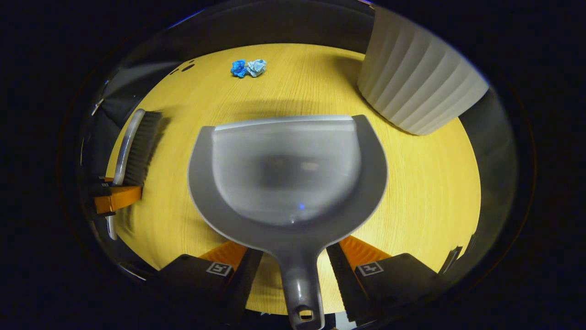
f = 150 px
I'm wondering how far point (357,214) is from point (262,107). In cm, please. Roughly is fine. Just the number. 19
How far away does point (264,222) sit from the point where this was shot (cm)? Roughly is fine. Just the number. 13
Point (293,67) is further than point (338,157) by how much (cm)? Roughly is fine. Just the number. 8
is point (371,155) more distant from the lens than point (262,107) No.
What depth does the camera see point (357,214) at (cm)? Roughly is fine. Just the number. 11
